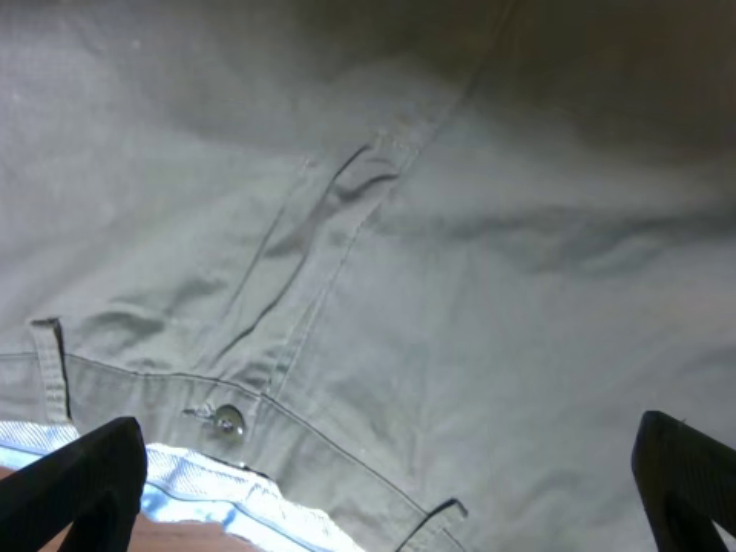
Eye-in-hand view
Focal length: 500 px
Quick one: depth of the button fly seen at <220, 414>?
23.6 centimetres
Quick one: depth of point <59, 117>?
20.1 centimetres
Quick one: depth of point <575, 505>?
24.6 centimetres
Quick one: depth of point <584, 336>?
22.1 centimetres
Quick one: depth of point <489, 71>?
19.2 centimetres
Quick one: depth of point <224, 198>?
20.8 centimetres
